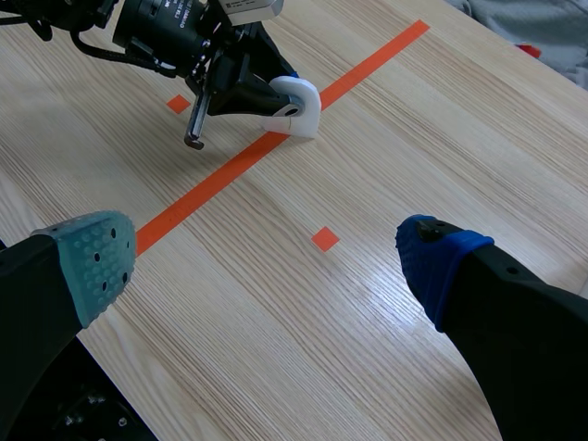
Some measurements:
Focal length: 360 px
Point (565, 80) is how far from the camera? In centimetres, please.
Roughly 45.4 centimetres from the viewpoint.

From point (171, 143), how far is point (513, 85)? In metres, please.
That's roughly 0.418 metres.

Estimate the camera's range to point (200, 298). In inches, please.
It's 12.3 inches away.

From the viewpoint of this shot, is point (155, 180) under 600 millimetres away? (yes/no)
yes

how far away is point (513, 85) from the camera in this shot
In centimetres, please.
I'd estimate 44.5 centimetres.

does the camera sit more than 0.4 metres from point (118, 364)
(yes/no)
no

